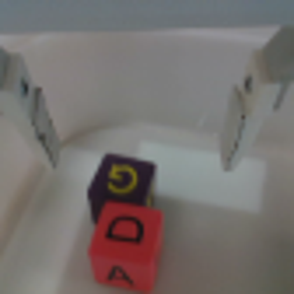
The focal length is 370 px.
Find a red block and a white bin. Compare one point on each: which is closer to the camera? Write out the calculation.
Red block: at (127, 246), depth ≈ 19.4 cm
White bin: at (54, 229), depth ≈ 24.2 cm
Comparison: 19.4 < 24.2
Closer to the camera: red block
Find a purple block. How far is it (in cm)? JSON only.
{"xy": [120, 180], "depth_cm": 22.3}
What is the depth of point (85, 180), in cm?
26.8
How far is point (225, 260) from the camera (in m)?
0.23
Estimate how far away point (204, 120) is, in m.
0.30
